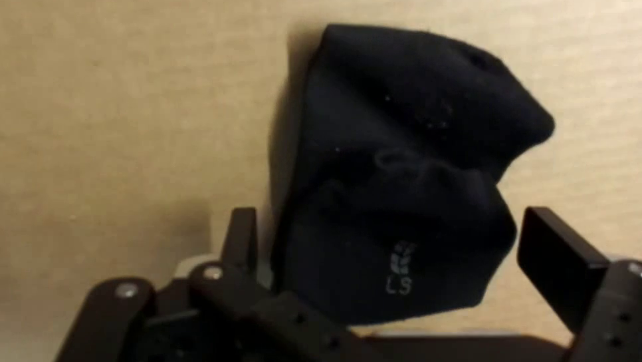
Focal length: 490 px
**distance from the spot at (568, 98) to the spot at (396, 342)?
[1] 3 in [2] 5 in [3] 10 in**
2

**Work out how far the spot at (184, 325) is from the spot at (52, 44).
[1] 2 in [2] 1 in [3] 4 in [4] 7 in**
3

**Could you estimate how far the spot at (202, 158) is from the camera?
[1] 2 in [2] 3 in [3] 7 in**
3

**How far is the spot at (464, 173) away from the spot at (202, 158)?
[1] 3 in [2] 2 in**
1

